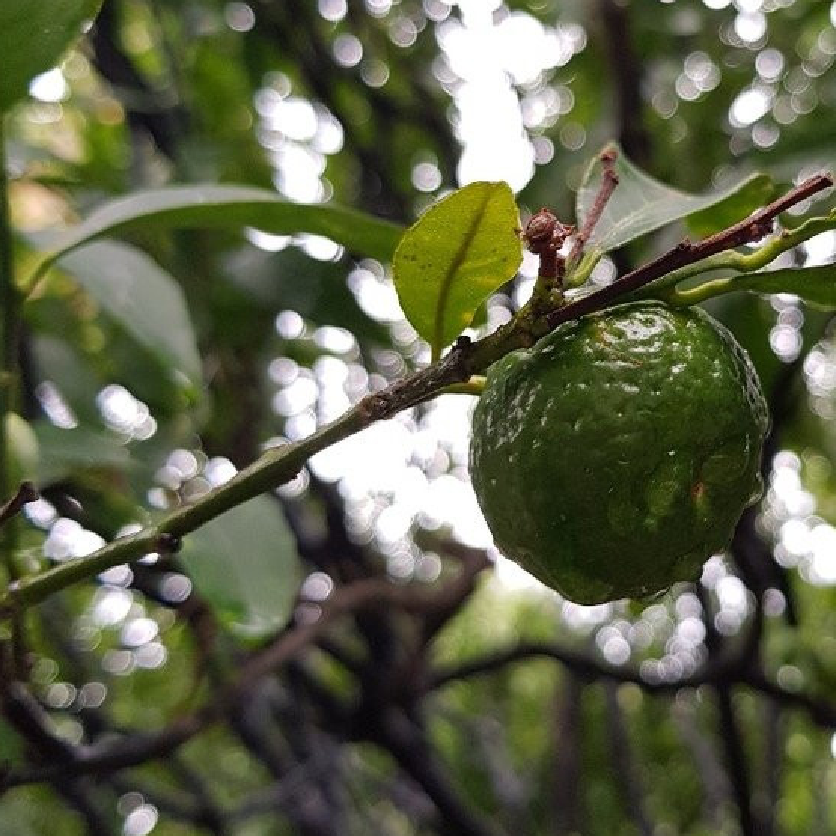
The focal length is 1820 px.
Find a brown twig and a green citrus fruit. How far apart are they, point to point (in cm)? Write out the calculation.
Brown twig: at (692, 252), depth: about 27.5 cm
Green citrus fruit: at (619, 451), depth: about 28.6 cm
Gap across the image: about 3.3 cm
Depth gap = 28.6 - 27.5 = 1.1 cm
Straight-line distance = sqrt(gap across the image^2 + depth gap^2) = sqrt(3.3^2 + 1.1^2) = 3.5 cm
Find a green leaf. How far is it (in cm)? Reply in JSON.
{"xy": [222, 216], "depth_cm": 35.5}
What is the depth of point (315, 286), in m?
0.527
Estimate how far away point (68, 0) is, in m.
0.292
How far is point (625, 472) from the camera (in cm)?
28.6
